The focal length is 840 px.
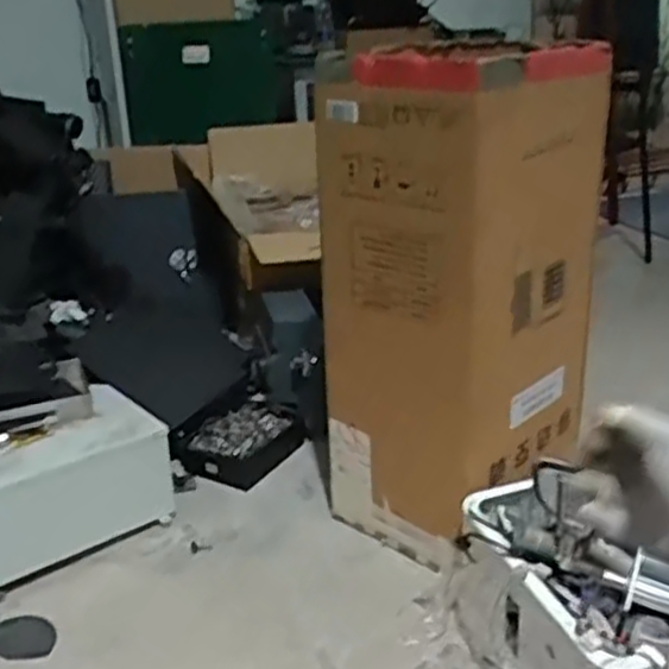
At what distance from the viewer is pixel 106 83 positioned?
2.298m

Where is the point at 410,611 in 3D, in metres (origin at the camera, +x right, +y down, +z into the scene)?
(0.120, 0.437, 1.334)

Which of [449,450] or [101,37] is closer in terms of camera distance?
[449,450]

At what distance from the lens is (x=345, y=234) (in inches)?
49.97

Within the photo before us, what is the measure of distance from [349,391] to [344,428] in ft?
0.263

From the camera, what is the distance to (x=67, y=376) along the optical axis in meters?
1.613

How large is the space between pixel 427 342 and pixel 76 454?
61.9 cm

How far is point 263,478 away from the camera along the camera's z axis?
66.45 inches

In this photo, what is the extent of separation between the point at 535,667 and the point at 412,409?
0.421 metres

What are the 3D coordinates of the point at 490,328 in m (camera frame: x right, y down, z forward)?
(0.237, -0.009, 1.277)

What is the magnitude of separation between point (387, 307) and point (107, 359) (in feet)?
2.833

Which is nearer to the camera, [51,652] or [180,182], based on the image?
[51,652]

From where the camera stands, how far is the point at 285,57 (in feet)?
7.617

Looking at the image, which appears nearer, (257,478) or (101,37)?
(257,478)

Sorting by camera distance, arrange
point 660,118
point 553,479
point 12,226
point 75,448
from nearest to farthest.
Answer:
point 553,479 → point 75,448 → point 12,226 → point 660,118

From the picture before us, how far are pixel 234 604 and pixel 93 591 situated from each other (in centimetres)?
24.4

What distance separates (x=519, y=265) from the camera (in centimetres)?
123.4

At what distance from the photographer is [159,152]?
2121 mm

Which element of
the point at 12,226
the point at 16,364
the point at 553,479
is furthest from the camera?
the point at 12,226

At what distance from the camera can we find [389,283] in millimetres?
1254

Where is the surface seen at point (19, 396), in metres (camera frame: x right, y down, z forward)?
(-0.576, 0.113, 1.535)

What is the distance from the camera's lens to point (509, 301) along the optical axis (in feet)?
4.139

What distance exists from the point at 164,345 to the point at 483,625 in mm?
962
